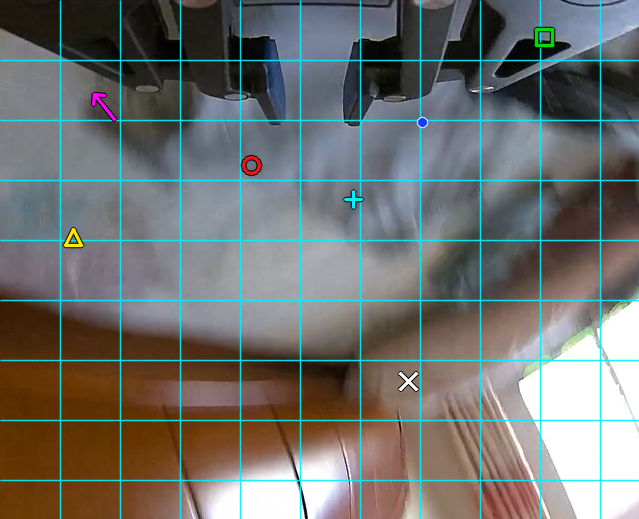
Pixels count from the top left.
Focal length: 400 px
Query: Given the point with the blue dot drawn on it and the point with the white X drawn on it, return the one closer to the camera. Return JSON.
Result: {"estimate": "point with the blue dot drawn on it"}
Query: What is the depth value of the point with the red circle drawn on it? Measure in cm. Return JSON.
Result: {"estimate_cm": 22.6}
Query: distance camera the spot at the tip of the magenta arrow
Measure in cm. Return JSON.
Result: {"estimate_cm": 14.7}
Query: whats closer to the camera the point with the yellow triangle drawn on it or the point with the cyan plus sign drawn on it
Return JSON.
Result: {"estimate": "point with the yellow triangle drawn on it"}
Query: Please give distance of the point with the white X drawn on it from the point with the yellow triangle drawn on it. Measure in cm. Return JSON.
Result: {"estimate_cm": 77.3}
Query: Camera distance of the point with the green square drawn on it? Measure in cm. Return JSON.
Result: {"estimate_cm": 5.5}
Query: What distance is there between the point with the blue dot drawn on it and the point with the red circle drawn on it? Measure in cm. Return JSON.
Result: {"estimate_cm": 12.1}
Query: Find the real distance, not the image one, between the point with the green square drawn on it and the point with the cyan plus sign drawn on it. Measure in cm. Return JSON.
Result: {"estimate_cm": 23.2}
